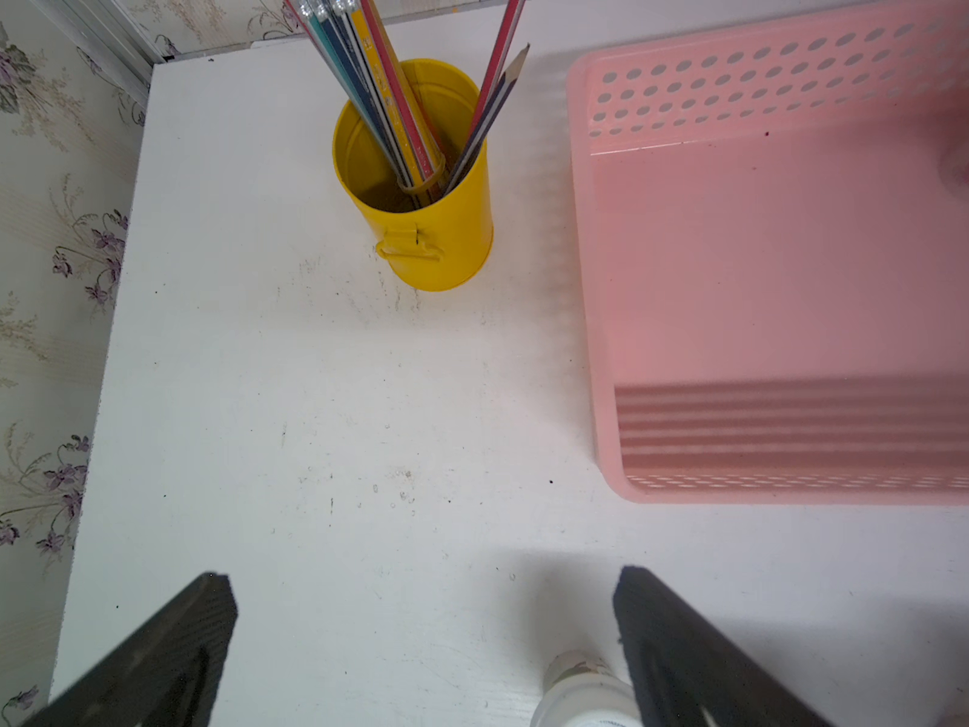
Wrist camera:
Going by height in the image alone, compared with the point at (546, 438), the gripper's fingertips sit lower.
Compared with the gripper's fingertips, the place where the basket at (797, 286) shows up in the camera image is higher.
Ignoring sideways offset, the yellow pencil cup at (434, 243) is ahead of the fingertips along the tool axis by 19.2 cm.
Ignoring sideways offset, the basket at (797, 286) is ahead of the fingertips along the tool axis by 20.6 cm.
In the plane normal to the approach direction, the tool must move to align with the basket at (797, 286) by 25.4 cm to the right and 0.4 cm up.
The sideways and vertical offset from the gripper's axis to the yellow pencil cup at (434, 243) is 0.6 cm to the right and 3.3 cm up.
